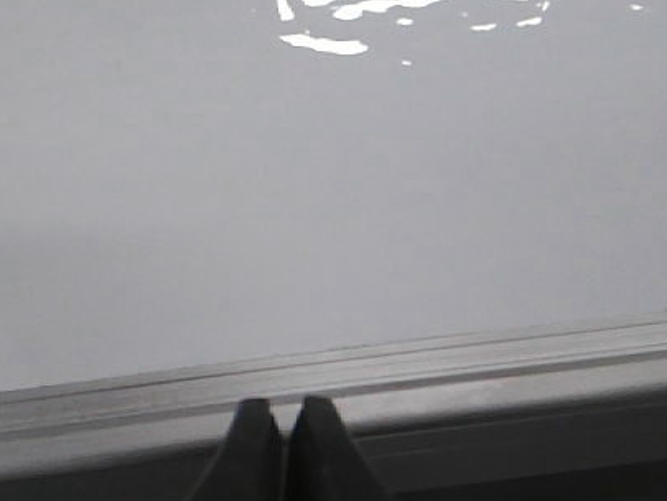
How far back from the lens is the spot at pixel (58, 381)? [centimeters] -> That's 20.4 centimeters.
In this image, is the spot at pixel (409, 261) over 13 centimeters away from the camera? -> Yes.
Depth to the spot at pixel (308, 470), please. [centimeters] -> I'd say 9.2 centimeters.
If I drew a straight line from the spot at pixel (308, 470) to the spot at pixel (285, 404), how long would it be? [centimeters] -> Best guess: 11.1 centimeters.
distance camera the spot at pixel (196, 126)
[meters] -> The camera is 0.217 meters from the spot at pixel (196, 126).
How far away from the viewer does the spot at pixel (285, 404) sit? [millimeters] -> The depth is 202 millimeters.
